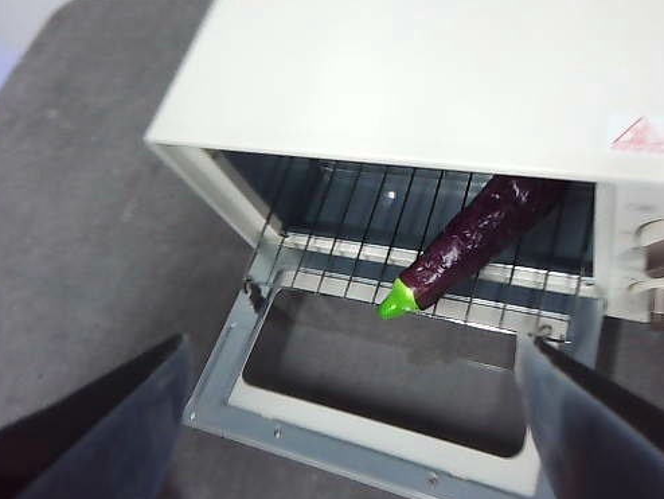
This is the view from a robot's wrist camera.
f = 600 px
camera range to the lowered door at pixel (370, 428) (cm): 43.4
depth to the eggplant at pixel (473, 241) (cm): 39.2
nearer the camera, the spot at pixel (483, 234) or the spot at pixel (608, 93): spot at pixel (608, 93)
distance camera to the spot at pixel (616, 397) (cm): 10.0
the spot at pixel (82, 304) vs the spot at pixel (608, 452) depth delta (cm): 53.8
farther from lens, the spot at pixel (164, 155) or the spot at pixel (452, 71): spot at pixel (164, 155)
